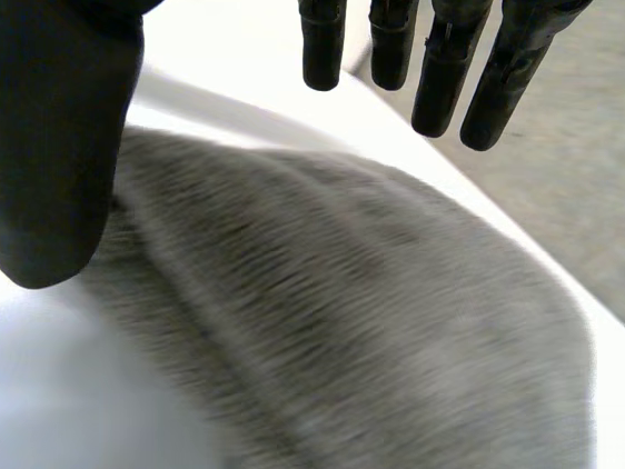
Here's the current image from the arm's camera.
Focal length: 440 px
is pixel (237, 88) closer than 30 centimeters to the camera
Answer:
no
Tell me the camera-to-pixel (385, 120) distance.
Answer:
76.1 centimeters
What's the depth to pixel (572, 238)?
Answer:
62.8 centimeters
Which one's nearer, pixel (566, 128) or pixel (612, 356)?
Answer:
pixel (612, 356)
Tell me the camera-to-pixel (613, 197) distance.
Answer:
59.4 centimeters
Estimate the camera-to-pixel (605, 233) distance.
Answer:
59.9 centimeters
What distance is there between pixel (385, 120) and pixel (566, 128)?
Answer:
27.8 centimeters
